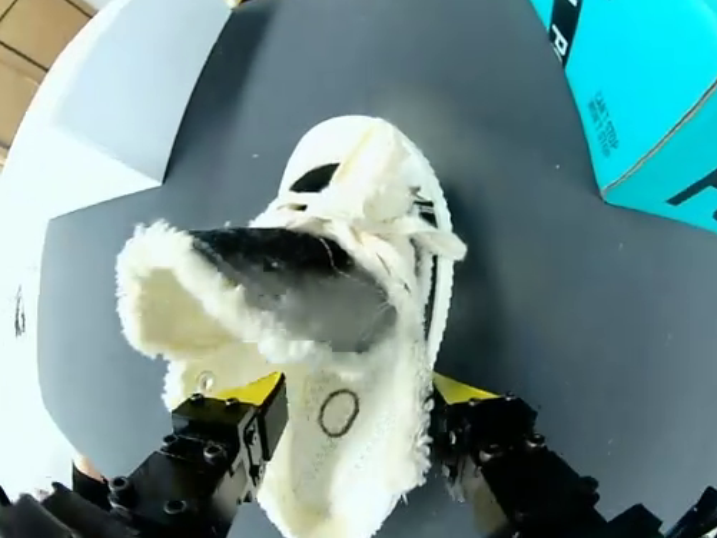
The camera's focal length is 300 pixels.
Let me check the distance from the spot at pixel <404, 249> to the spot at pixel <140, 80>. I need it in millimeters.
290 mm.
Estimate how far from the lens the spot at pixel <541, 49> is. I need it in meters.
0.18 m.
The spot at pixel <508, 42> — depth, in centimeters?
19 cm.
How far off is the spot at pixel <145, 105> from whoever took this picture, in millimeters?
203 mm.
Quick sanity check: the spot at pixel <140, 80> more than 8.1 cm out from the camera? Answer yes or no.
Yes.
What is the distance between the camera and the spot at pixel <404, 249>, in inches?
4 in.
